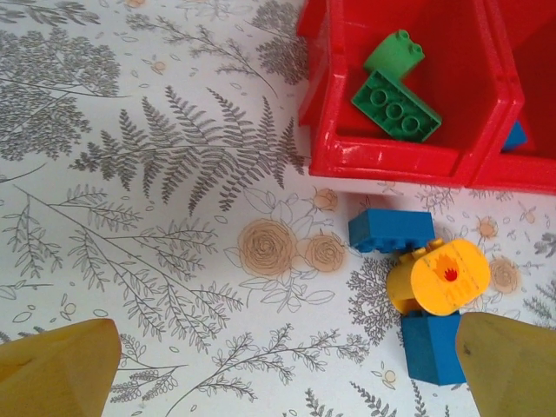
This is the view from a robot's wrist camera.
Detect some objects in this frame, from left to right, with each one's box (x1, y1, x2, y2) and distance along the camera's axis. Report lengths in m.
1. red plastic bin: [298, 0, 522, 186]; 0.245 m
2. blue toy block: [348, 208, 435, 254]; 0.218 m
3. green toy block: [352, 70, 441, 142]; 0.266 m
4. green toy block: [364, 30, 425, 79]; 0.277 m
5. yellow toy block: [387, 239, 490, 316]; 0.216 m
6. blue toy block: [401, 311, 466, 386]; 0.206 m
7. red plastic bin: [472, 0, 556, 194]; 0.314 m
8. blue toy block: [502, 121, 527, 151]; 0.268 m

